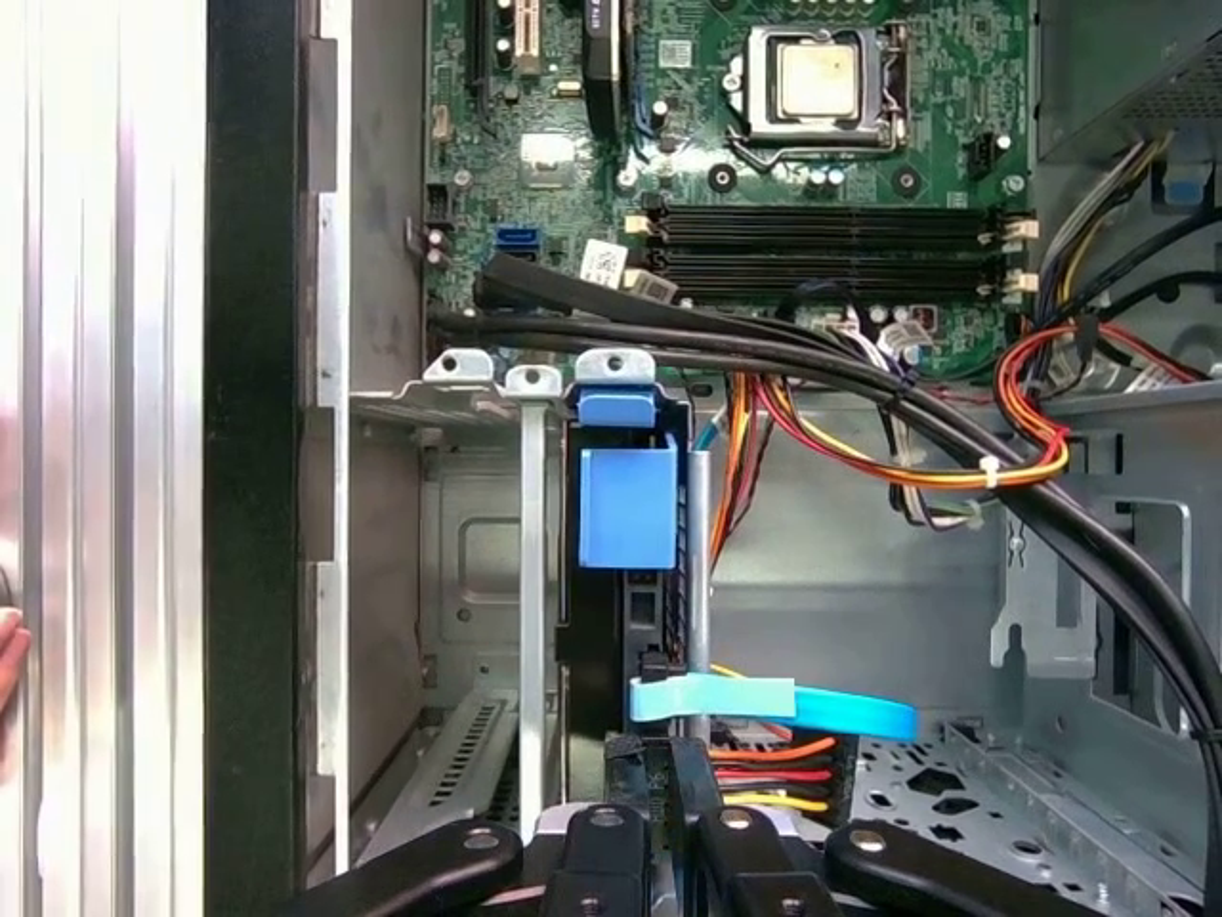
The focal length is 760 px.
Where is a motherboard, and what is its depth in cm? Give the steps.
Position in the image: (808, 163)
Opposite edges: (428, 187), (1026, 187)
Apparent size = 1026 − 428 = 598 px
Actual size ≈ 24.1 cm
Depth = focal length × actual size / apparent size = 760 × 24.1 / 598 = 30.6 cm
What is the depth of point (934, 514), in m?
0.279
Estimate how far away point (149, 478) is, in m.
0.323
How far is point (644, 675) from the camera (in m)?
0.173
